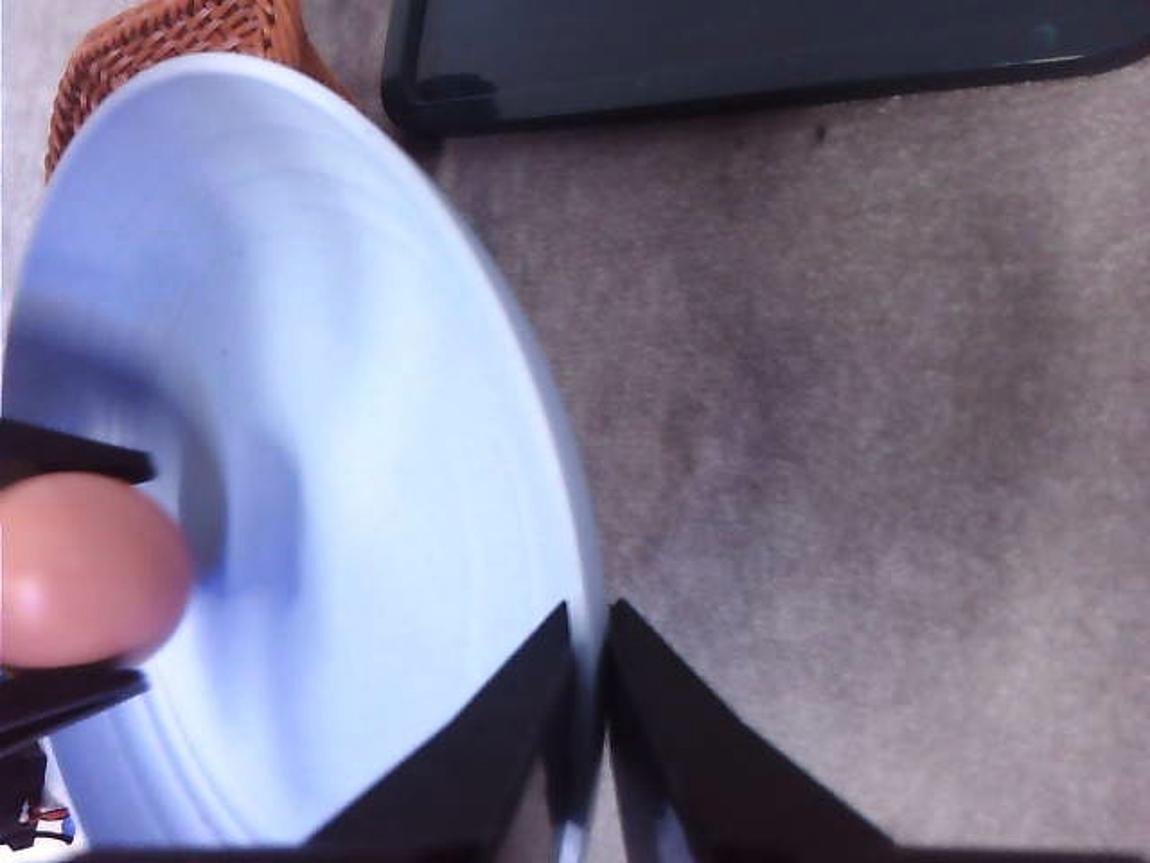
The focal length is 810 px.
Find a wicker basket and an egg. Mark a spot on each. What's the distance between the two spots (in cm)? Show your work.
Wicker basket: at (153, 31), depth ≈ 33.3 cm
Egg: at (94, 558), depth ≈ 16.6 cm
Difference in the image plane ≈ 20.4 cm
Depth difference = 33.3 - 16.6 = 16.7 cm
Distance = √(difference in the image plane² + depth difference²) = √(20.4² + 16.7²) = 26.4 cm
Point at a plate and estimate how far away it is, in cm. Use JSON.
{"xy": [257, 304], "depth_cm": 17.8}
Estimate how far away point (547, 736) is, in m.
0.08
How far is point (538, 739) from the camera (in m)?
0.08
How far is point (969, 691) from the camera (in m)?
0.18
